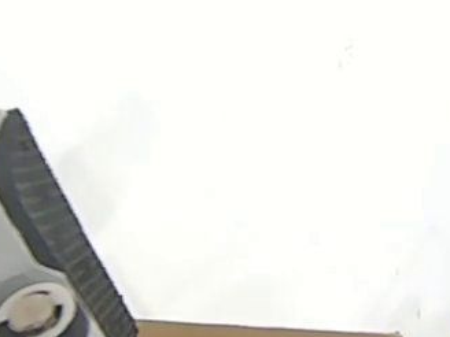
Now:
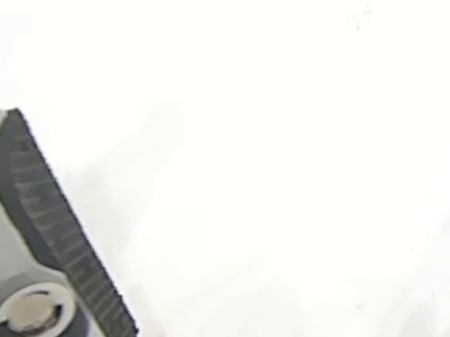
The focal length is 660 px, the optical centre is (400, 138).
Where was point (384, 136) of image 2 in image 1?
[369, 155]
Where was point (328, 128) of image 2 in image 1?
[313, 154]
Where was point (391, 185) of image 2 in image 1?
[376, 203]
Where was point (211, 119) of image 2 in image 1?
[197, 161]
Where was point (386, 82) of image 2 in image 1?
[370, 103]
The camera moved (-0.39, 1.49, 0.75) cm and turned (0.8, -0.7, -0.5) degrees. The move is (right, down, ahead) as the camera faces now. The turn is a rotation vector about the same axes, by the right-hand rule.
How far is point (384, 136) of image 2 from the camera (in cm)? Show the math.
Same point in image 1: (369, 155)
Lens distortion: small
Corrected for the turn = (369, 155) rotated by (-0.8, 0.7, 0.5) degrees = (377, 164)
Parallax in y = 164 - 136 = 28 px
Pixels from centre = 164 - 138 = 26 px
Depth = (focal length × move down - pixels from centre × move ahead) / parallax = (660 × 1.49 - 26 × 0.75) / 28 = (983.4 - 19.5) / 28 = 963.9 / 28 = 34.4 cm
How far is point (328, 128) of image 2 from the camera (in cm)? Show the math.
Same point in image 1: (313, 154)
Lens distortion: small
Corrected for the turn = (313, 154) rotated by (-0.8, 0.7, 0.5) degrees = (321, 162)
Parallax in y = 162 - 128 = 34 px
Pixels from centre = 162 - 138 = 24 px
Depth = (focal length × move down - pixels from centre × move ahead) / parallax = (660 × 1.49 - 24 × 0.75) / 34 = (983.4 - 18) / 34 = 965.4 / 34 = 28.4 cm
